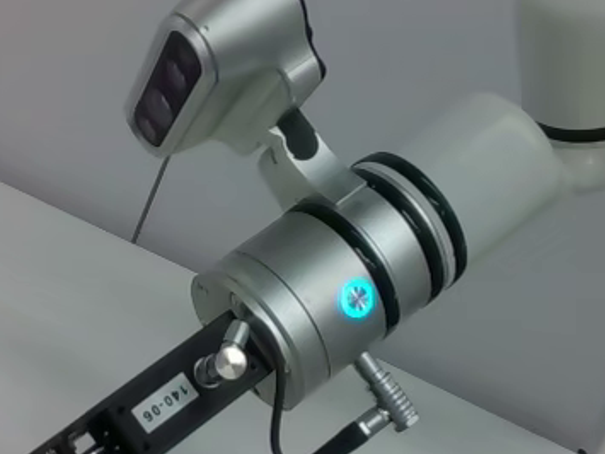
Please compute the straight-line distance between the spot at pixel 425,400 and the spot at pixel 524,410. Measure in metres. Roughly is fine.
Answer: I'd say 0.08 metres.
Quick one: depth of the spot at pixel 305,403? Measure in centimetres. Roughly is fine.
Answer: Looks like 63 centimetres.
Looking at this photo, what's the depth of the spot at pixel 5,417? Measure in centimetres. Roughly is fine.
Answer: Roughly 47 centimetres.
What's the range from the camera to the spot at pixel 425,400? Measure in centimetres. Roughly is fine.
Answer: Estimated at 72 centimetres.
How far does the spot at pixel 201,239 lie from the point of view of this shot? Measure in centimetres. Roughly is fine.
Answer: Depth: 77 centimetres.
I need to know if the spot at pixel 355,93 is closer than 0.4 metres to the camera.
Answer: No.
